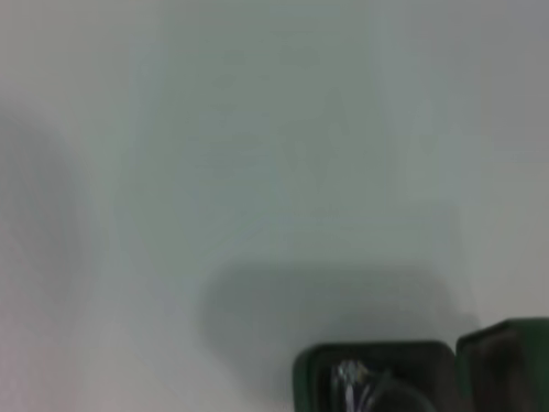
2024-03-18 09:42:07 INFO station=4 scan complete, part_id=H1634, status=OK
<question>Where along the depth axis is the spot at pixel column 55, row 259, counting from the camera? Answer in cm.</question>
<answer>About 25.1 cm.</answer>
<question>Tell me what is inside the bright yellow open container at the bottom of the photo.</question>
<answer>The container is dark green or black, not yellow.</answer>
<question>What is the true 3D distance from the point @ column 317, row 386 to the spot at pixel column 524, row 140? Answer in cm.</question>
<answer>About 18.5 cm.</answer>
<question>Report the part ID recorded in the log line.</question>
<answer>The part ID in the log line is H1634.</answer>
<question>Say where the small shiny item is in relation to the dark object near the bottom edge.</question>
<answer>Inside the dark object.</answer>
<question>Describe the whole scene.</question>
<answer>A plain, pale grey surface fills most of the blurry view, with soft shadows on it. At the bottom right is a dark, greenish open container with rounded corners, partly cut off by the edge, with something shiny inside.</answer>
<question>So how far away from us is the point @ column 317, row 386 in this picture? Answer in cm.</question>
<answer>About 24.2 cm.</answer>
